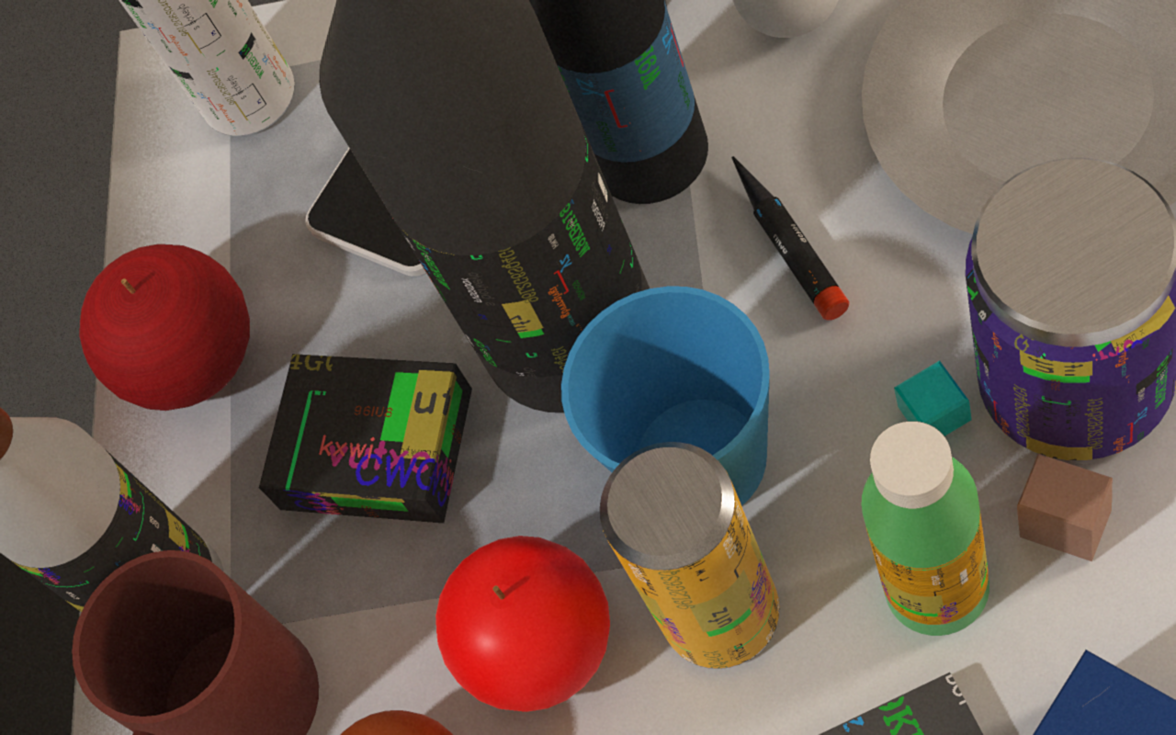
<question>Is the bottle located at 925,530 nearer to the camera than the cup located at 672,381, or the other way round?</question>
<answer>the bottle</answer>
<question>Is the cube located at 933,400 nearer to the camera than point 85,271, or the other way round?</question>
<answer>the cube located at 933,400</answer>
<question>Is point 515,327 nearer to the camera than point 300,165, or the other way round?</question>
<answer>point 515,327</answer>
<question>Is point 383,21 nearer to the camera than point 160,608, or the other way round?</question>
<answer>point 383,21</answer>
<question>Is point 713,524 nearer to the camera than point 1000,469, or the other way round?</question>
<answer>point 713,524</answer>
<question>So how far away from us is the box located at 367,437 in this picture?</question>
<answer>roughly 0.924 meters</answer>
